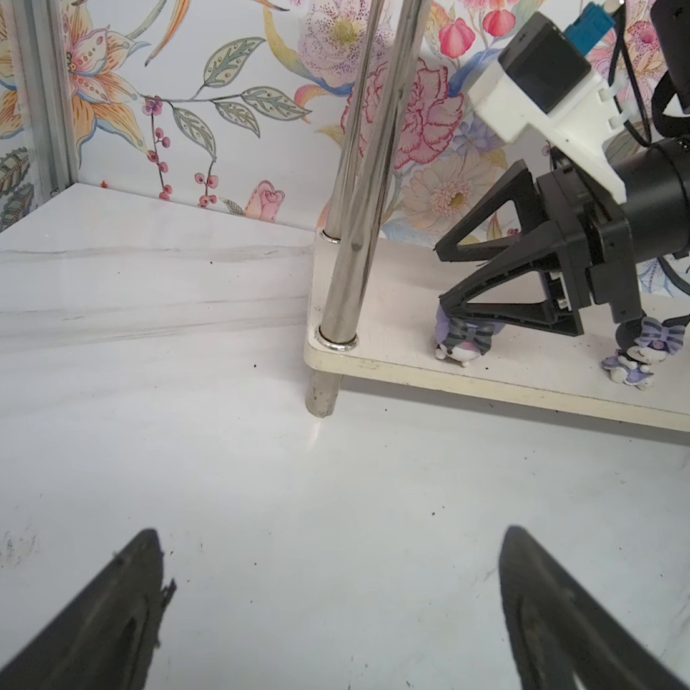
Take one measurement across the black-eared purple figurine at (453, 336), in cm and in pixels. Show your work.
Actual size ≈ 3.9 cm
Edges: (434, 331), (490, 347)
Apparent size = √((490 − 434)² + (347 − 331)²) = 58 px
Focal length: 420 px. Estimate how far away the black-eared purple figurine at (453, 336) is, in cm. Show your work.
Depth = focal length × actual size ÷ apparent size = 420 × 3.9 ÷ 58 = 28.2 cm
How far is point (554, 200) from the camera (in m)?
0.24
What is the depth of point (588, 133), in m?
0.21
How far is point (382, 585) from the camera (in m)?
0.23
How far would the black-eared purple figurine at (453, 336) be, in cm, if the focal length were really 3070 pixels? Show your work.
Depth = focal length × actual size ÷ apparent size = 3070 × 3.9 ÷ 58 = 206.4 cm
